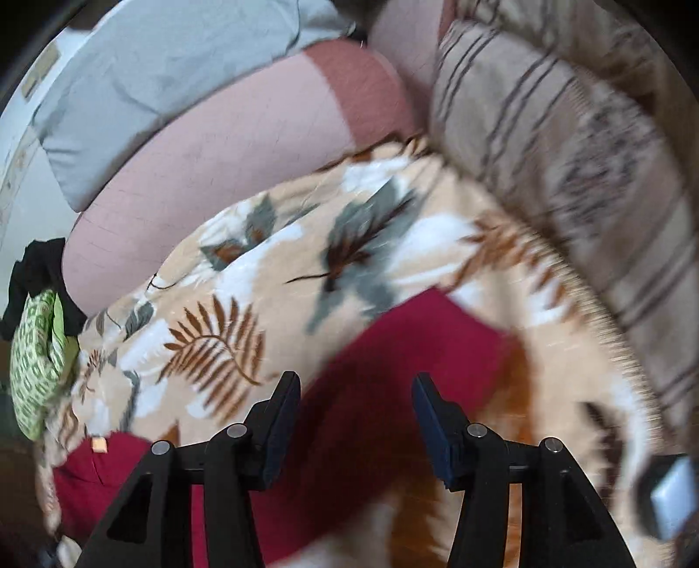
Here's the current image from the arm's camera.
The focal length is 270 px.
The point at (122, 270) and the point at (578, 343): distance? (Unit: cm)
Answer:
58.3 cm.
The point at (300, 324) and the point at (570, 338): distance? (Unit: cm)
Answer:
21.7 cm.
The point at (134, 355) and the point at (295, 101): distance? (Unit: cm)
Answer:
39.5 cm.
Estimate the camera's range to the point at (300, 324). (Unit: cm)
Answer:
23.0 cm.
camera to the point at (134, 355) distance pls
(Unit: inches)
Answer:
10.7 in.
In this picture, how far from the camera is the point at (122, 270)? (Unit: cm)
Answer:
32.8 cm.
